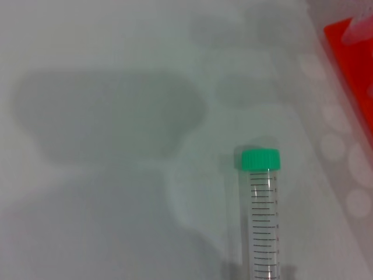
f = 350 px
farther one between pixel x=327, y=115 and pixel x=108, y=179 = pixel x=327, y=115
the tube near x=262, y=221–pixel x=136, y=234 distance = 0.071 meters
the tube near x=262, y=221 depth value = 0.203 meters
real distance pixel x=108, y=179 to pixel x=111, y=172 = 0.003 meters
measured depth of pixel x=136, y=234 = 0.190 meters
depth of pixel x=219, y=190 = 0.202 meters
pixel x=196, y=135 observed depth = 0.205 meters
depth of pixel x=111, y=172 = 0.192 meters
